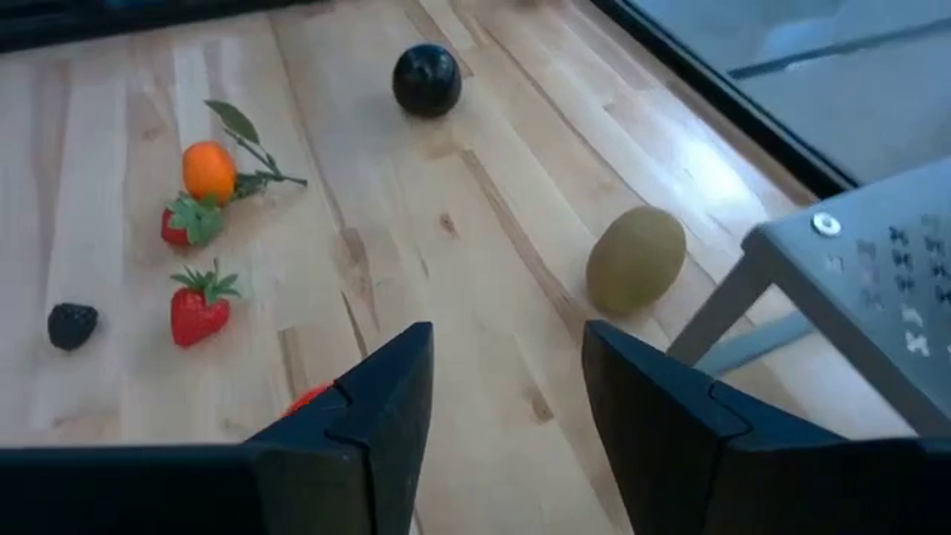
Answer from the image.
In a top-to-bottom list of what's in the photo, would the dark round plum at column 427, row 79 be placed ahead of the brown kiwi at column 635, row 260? Yes
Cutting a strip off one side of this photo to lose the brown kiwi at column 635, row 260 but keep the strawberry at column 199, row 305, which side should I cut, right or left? Right
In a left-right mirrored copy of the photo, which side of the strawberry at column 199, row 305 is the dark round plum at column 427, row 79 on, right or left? Left
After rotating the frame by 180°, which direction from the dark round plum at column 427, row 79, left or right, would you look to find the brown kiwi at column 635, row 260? Left
